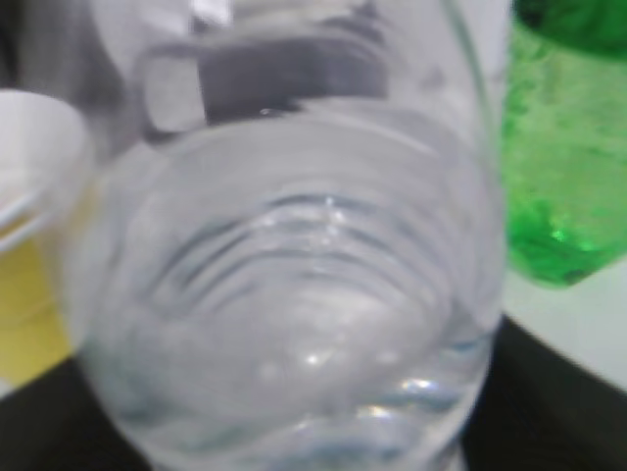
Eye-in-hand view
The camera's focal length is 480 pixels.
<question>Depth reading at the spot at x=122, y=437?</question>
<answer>I'd say 2.5 in.</answer>
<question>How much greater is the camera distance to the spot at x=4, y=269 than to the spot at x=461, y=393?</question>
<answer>Roughly 0.9 in.</answer>
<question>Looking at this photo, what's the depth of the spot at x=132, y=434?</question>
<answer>2.6 in, roughly.</answer>
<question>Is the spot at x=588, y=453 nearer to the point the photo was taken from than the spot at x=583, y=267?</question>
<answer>Yes.</answer>
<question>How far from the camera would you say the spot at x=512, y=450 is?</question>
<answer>Close to 2.4 in.</answer>
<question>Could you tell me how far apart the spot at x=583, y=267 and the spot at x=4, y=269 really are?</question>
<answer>About 6.6 in.</answer>
